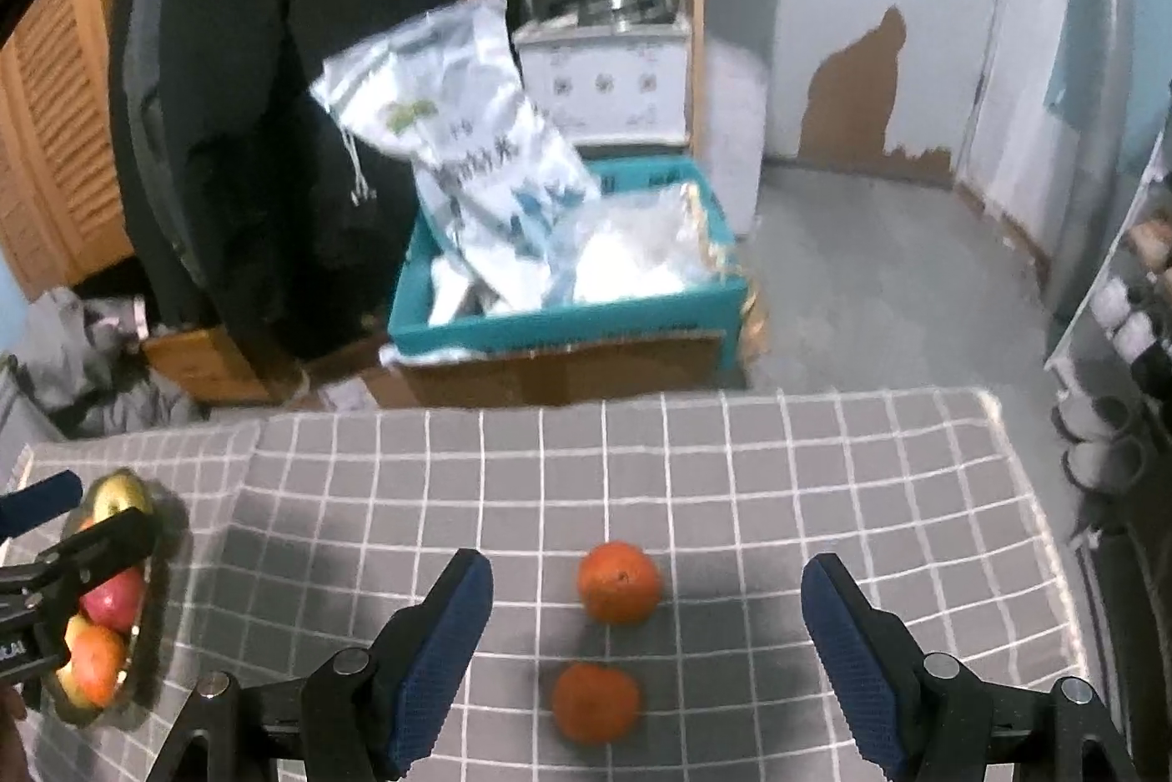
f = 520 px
**Question:** How does the teal box seen at [711, 305] compare with the small orange fruit seen at [618, 580] in distance from the camera? Answer farther or closer.
**Answer:** farther

**Question:** With respect to the teal box seen at [711, 305], does the small orange fruit seen at [618, 580] appear down or up in the frame?
**Answer:** down

**Question:** Does the small orange fruit seen at [618, 580] measure over 2 centimeters across? Yes or no?
**Answer:** yes

